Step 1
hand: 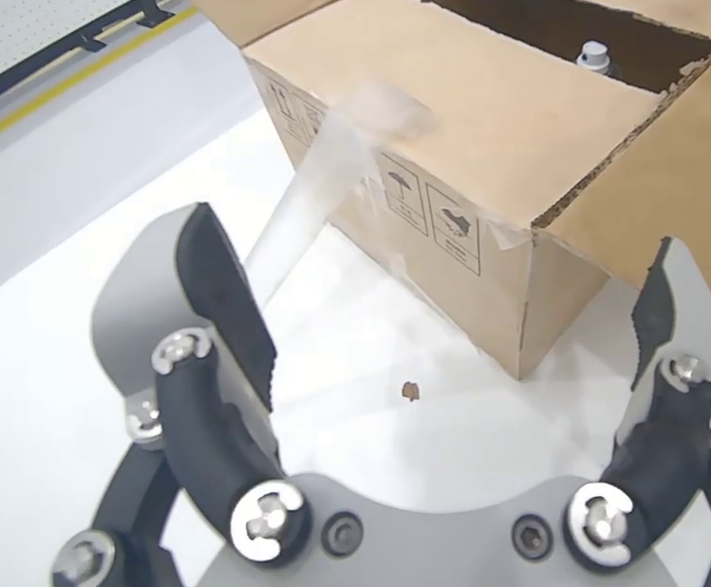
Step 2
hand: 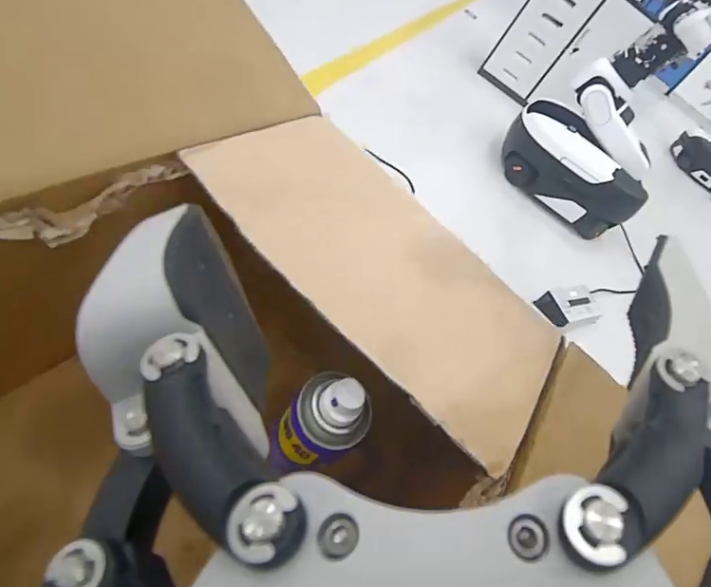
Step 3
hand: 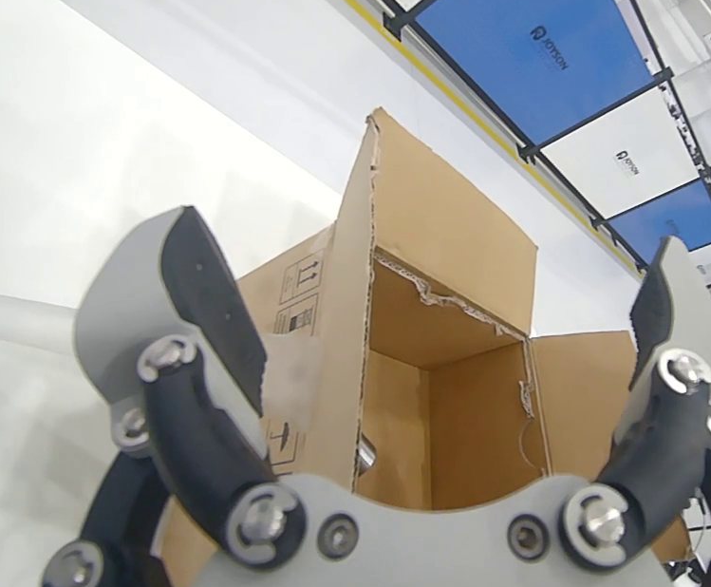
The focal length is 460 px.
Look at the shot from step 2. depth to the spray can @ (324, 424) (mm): 259
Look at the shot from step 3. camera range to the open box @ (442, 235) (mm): 436
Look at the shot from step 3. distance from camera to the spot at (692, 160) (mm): 3042
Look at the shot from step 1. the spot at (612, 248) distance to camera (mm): 155
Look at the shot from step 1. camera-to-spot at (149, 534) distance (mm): 87
